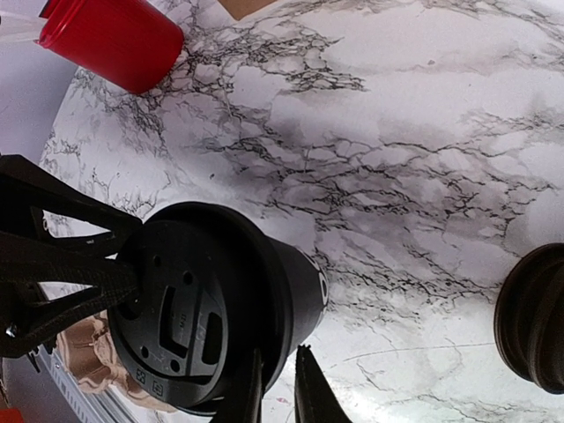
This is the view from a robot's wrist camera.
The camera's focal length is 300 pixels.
> If x runs from the photo's left edge rightward, is the red cup @ (122, 40)'s x minus the black cup @ (227, 291)'s x negative?
1: no
2: yes
2
> If you extend the line from the red cup @ (122, 40) through the black cup @ (227, 291) beyond the black cup @ (227, 291), does it keep heading right or left horizontally?
1: left
2: right
2
> Reading the image line by line, starting at the top like a page of text, which of the red cup @ (122, 40) or the black cup @ (227, 291) comes later?
1: the red cup
2: the black cup
2
> Suppose a depth-based mist overlay is applied to the picture. Which of the black cup @ (227, 291) or the red cup @ (122, 40) would be hidden more by the mist?
1: the black cup
2: the red cup
2
